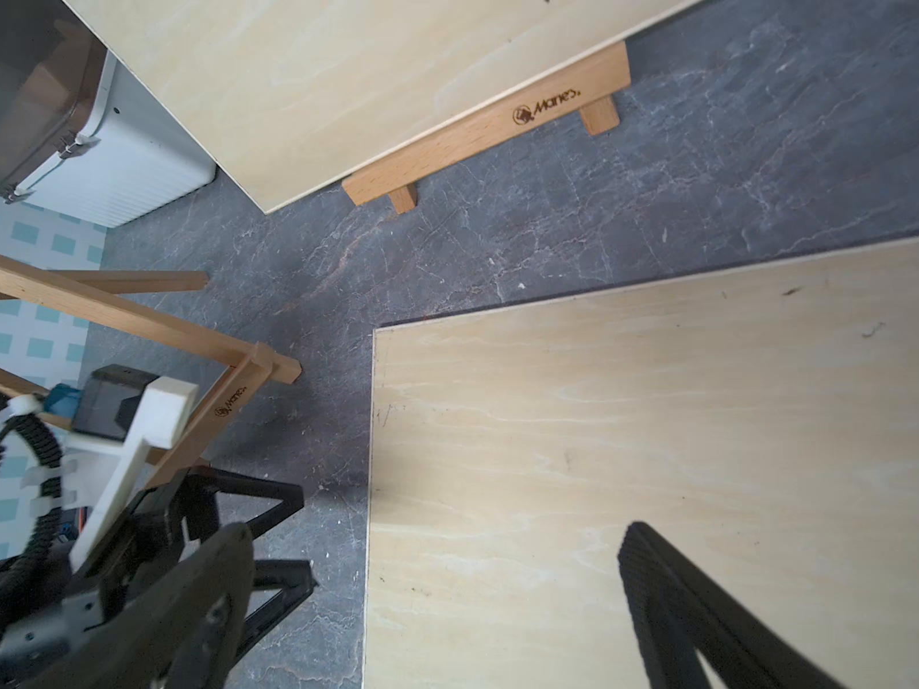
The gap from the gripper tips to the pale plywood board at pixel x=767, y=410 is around 188mm.
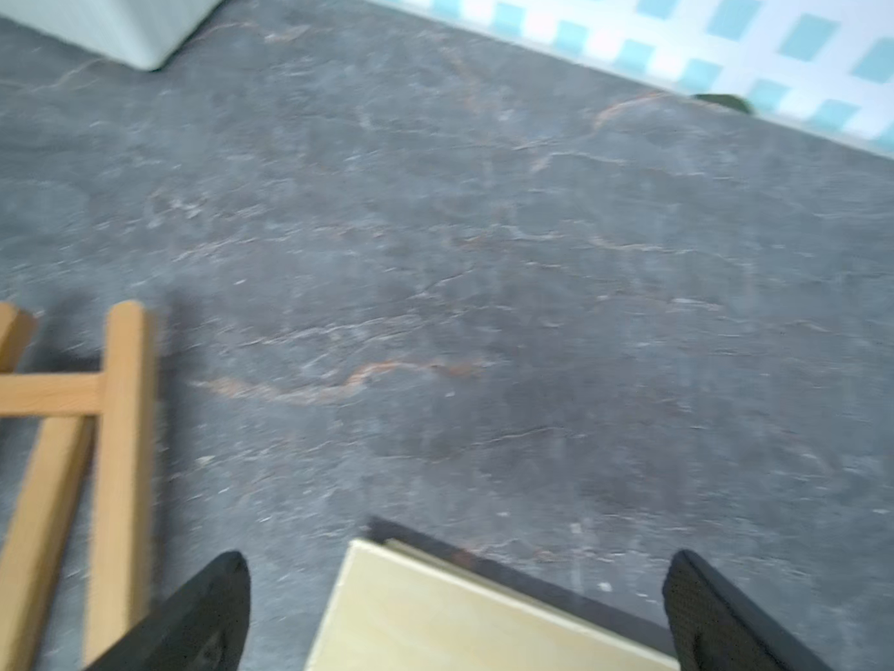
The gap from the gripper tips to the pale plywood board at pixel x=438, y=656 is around 164mm.
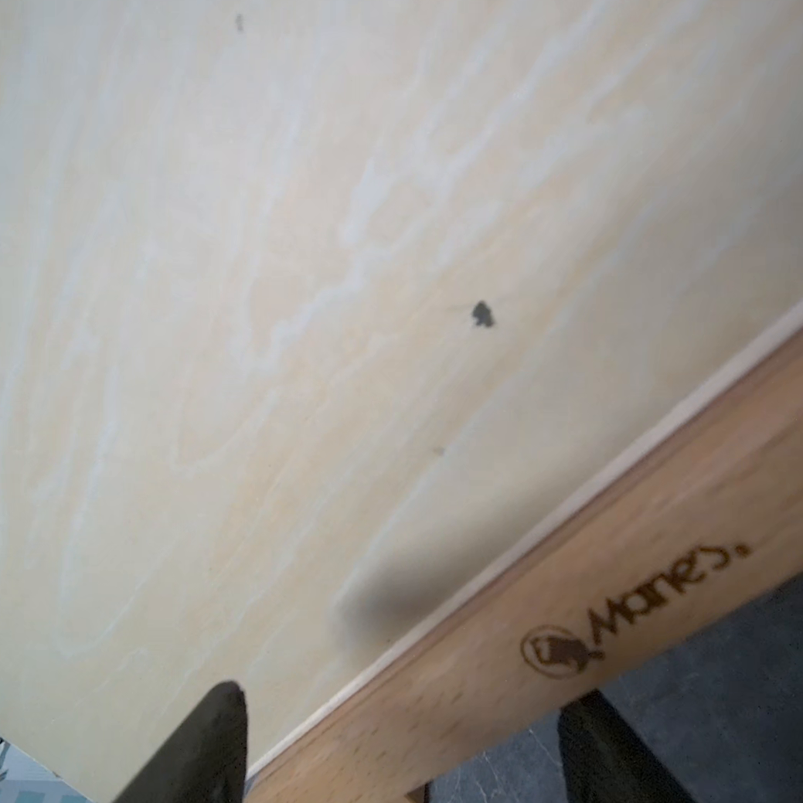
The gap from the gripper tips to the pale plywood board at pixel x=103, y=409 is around 88mm.
